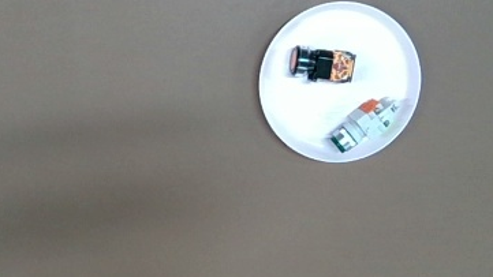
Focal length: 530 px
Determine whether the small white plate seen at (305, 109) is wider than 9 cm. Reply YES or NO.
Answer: YES
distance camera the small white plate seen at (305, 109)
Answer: 624 mm
